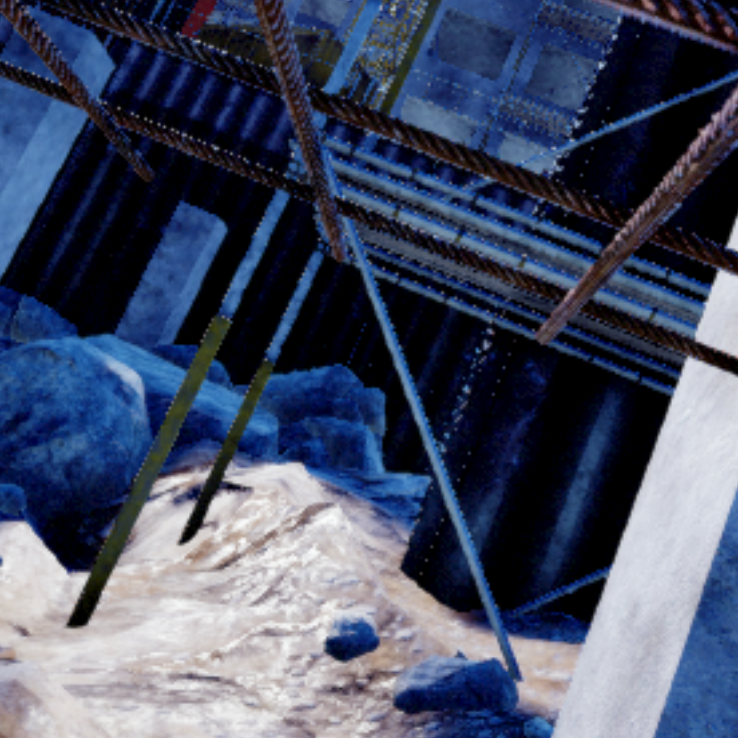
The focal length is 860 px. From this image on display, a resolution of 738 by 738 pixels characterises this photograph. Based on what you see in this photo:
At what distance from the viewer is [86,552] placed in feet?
19.6

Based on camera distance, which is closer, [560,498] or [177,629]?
[177,629]

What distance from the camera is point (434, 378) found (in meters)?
14.1

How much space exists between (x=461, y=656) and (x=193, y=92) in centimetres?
1328

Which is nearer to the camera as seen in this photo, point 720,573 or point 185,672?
point 720,573

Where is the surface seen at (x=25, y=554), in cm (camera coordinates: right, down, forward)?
(-179, 95, 460)

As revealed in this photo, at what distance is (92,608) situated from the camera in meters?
4.21

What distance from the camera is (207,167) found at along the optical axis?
14.7 meters

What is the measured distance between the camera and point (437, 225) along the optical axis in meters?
4.38

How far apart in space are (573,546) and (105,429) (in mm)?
3604

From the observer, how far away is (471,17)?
104 ft

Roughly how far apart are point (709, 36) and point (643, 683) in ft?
3.89

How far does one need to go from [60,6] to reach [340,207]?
23.7 inches

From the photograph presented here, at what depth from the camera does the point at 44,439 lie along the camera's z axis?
657 centimetres

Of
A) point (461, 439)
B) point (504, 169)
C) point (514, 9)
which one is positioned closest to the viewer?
point (504, 169)

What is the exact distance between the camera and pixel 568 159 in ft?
21.1

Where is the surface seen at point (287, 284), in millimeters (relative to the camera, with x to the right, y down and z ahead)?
(-1368, -1478, 14432)

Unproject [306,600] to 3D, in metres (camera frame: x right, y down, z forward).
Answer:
(-0.30, 1.10, 4.26)

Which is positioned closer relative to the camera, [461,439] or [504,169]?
[504,169]

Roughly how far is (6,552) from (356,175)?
267 cm

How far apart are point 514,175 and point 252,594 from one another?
3689 millimetres

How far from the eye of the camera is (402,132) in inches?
44.6

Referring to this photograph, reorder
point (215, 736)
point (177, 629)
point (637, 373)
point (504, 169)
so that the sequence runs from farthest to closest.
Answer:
point (637, 373) > point (177, 629) > point (215, 736) > point (504, 169)
